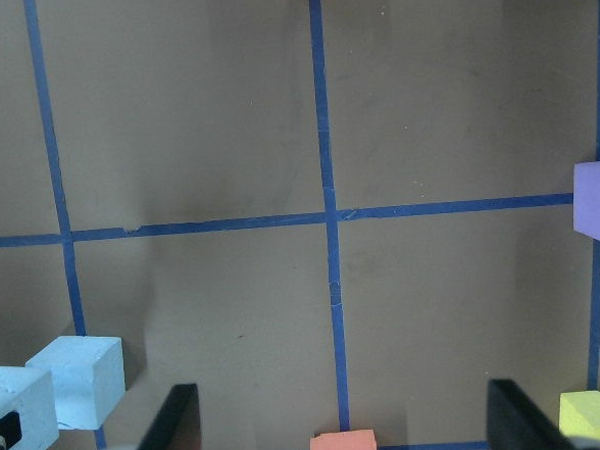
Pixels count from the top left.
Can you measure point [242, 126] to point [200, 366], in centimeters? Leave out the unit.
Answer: 23.1
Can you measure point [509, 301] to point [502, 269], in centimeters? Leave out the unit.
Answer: 3.1
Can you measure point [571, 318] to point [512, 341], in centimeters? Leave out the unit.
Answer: 5.7
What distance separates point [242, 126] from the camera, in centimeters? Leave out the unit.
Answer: 41.2
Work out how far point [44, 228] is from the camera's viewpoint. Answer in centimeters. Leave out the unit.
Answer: 43.8
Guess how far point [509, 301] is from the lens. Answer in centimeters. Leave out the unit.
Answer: 43.1
